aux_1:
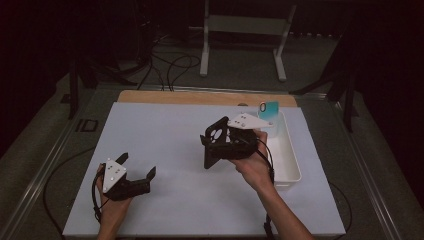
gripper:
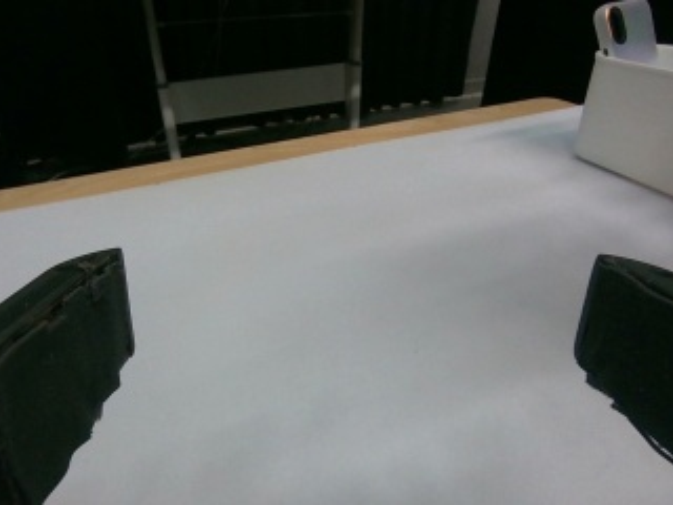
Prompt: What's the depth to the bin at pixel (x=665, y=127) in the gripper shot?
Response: approximately 38.1 cm

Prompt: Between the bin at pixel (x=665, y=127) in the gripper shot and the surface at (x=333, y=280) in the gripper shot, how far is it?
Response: approximately 30.5 cm

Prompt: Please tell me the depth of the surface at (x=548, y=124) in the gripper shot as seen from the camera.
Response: approximately 54.6 cm

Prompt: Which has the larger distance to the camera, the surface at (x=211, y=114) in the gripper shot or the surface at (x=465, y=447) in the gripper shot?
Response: the surface at (x=211, y=114) in the gripper shot

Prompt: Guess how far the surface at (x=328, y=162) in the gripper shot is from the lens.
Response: approximately 44.5 cm

